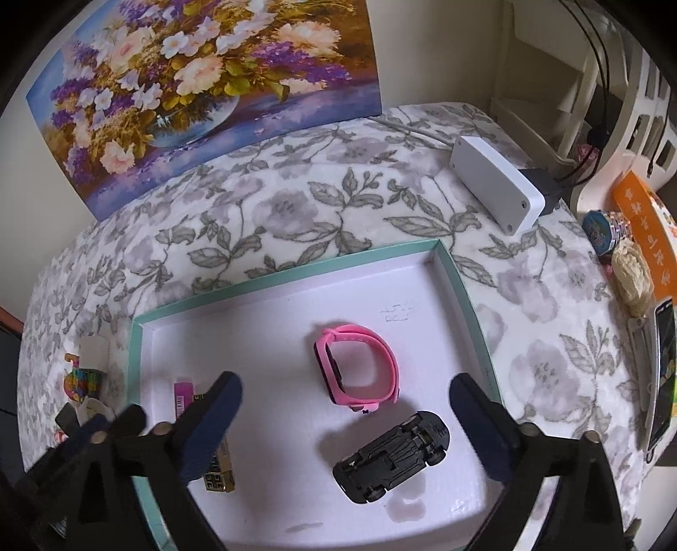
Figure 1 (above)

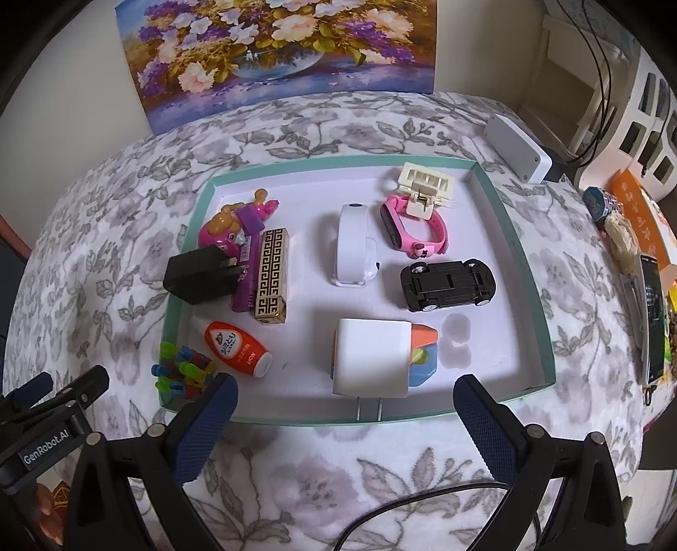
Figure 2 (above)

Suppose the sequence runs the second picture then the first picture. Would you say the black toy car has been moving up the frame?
no
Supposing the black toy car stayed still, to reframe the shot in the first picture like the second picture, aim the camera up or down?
down
